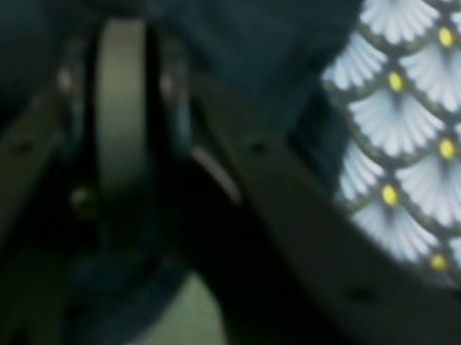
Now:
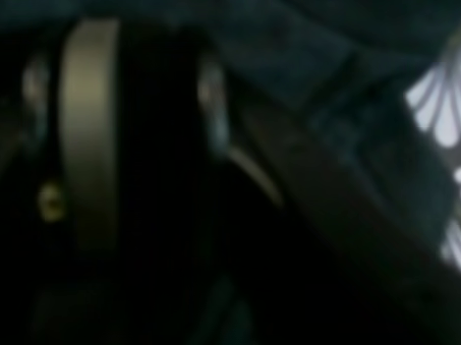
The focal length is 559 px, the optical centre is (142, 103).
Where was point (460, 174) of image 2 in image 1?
[353, 107]
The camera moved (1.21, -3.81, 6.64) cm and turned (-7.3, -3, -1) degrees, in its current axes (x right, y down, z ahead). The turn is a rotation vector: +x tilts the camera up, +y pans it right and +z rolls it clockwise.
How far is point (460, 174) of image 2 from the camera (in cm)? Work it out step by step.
In image 1: (353, 107)
Lens distortion: small
With the camera's turn undone = (353, 107) rotated by (7.3, 3, 1) degrees = (389, 39)
Parallax in y = 39 - 174 = -135 px
Pixels from centre = 39 - 103 = -64 px
Depth = (focal length × move down - pixels from centre × move ahead) / parallax = (559 × (-3.81) - (-64) × 6.64) / (-135) = (-2129.79 - (-424.96)) / (-135) = -1704.83 / (-135) = 12.6 cm
